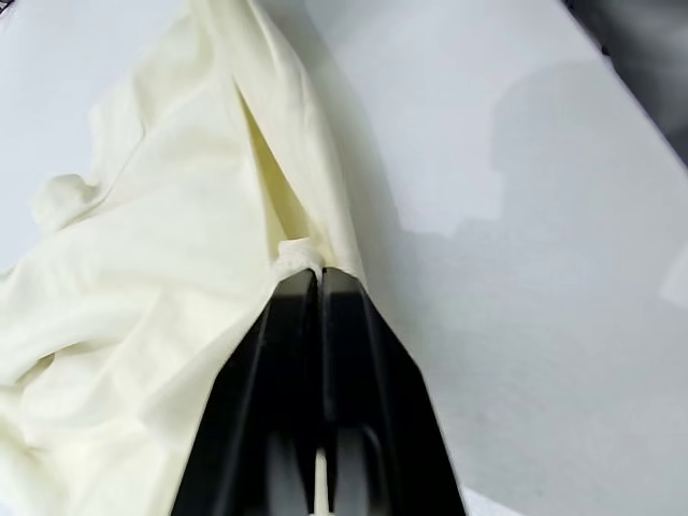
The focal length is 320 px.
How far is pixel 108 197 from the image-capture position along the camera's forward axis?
0.202 m

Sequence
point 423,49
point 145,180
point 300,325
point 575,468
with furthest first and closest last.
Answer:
point 145,180 → point 423,49 → point 575,468 → point 300,325

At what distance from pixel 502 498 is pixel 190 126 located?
0.207 m

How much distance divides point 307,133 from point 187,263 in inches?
3.25

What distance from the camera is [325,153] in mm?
124

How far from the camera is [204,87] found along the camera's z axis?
6.51 inches

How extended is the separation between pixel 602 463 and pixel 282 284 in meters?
0.106

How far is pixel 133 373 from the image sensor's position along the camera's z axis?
0.160m

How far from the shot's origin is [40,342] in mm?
200

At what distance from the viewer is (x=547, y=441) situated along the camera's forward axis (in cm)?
10.1

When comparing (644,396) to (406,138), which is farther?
(406,138)

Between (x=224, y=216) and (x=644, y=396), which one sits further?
(x=224, y=216)

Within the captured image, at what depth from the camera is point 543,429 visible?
10.2 cm

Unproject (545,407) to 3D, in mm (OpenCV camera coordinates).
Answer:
(63, 43, 102)

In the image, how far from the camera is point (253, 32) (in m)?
0.140

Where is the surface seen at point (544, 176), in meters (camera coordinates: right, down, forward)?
(0.068, -0.032, 0.109)

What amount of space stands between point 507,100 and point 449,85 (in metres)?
0.023

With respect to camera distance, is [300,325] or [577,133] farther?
[577,133]

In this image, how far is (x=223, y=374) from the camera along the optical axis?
62 mm

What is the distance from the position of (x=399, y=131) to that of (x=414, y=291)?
0.065 m

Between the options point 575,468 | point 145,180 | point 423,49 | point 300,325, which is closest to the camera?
point 300,325

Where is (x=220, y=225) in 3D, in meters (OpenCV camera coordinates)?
(-0.055, -0.021, 0.146)

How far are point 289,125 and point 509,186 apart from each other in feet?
0.277
